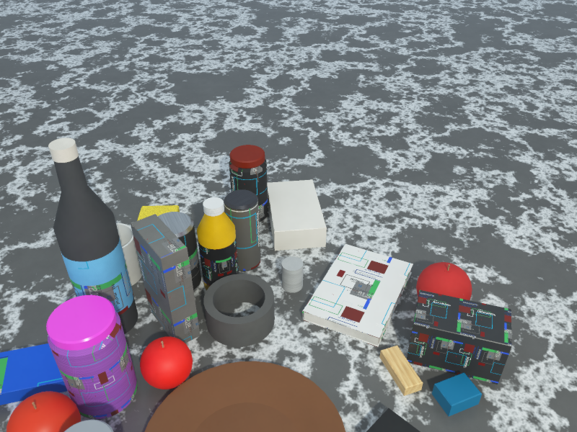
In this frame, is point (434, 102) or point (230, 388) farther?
point (434, 102)

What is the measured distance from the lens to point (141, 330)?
0.796 meters

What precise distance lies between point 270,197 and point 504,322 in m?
0.465

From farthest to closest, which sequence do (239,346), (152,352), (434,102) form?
(434,102) > (239,346) > (152,352)

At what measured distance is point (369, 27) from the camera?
1.940 meters

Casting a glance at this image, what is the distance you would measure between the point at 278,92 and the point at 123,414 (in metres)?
1.013

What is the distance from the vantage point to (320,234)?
3.056 ft

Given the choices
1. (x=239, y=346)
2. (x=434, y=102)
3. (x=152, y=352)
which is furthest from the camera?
(x=434, y=102)

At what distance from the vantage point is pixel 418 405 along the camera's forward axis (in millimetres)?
694

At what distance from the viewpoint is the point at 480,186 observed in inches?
43.45

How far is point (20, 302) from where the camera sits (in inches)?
33.25

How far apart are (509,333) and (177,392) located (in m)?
0.431

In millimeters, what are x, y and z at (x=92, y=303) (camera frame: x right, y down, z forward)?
(-232, 104, 640)

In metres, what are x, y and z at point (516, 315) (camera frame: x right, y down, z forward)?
(0.345, 0.151, 0.818)

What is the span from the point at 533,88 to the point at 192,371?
1.254 m

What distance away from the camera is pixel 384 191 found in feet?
3.582

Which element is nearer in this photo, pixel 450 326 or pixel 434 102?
pixel 450 326

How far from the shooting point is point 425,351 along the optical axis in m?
0.724

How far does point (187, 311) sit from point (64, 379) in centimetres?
17.6

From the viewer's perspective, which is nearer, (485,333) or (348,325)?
(485,333)

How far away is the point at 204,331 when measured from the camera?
2.608 ft

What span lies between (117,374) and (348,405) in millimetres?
291

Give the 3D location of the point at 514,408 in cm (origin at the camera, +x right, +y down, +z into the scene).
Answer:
(28.9, 24.7, 69.0)
